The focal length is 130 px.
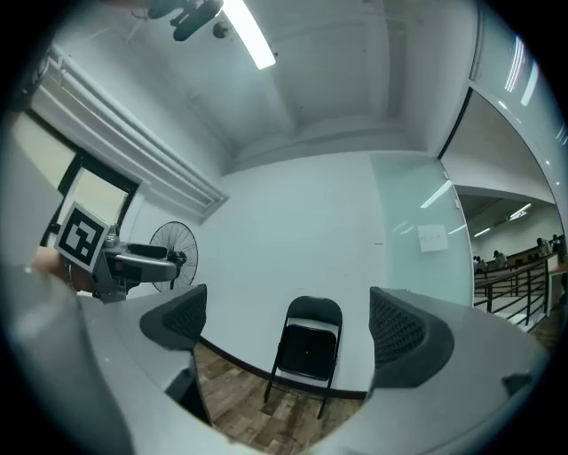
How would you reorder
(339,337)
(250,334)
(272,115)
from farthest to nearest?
(272,115)
(250,334)
(339,337)

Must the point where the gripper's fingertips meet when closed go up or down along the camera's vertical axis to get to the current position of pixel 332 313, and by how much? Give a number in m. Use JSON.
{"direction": "down", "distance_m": 0.650}

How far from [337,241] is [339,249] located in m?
0.075

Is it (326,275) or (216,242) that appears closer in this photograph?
(326,275)

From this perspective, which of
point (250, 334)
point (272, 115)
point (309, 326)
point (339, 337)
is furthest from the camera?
point (272, 115)

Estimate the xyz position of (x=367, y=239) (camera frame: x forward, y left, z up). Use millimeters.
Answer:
(1063, -745, -126)

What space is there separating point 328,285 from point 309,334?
1.397 feet

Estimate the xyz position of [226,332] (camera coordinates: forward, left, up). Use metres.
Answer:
(1.200, 0.629, -1.205)

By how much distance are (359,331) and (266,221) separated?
4.553 ft

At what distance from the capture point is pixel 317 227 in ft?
4.196

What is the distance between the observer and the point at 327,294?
3.376 feet

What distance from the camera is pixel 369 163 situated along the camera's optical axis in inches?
51.14

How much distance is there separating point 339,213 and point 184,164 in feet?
5.914

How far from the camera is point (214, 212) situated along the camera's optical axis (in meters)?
1.960

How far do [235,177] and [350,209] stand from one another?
5.882 feet

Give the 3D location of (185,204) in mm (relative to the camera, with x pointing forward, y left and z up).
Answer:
(1816, 1512, 316)

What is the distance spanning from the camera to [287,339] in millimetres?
902

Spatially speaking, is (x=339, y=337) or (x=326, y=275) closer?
(x=339, y=337)

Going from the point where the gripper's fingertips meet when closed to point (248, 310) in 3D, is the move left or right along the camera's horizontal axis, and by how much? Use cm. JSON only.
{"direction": "left", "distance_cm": 35.2}

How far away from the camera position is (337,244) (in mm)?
1147

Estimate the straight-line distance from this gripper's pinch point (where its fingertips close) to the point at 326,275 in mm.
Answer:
1122

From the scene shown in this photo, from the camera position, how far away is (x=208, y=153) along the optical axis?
6.541 feet

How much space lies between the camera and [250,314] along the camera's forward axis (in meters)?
1.194

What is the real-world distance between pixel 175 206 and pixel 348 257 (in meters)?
2.311

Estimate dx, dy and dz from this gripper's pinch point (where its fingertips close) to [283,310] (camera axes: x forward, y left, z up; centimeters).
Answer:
(99.7, -1.2, -72.6)

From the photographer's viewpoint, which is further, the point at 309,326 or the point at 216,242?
the point at 216,242

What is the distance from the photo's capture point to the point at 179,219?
173.6 centimetres
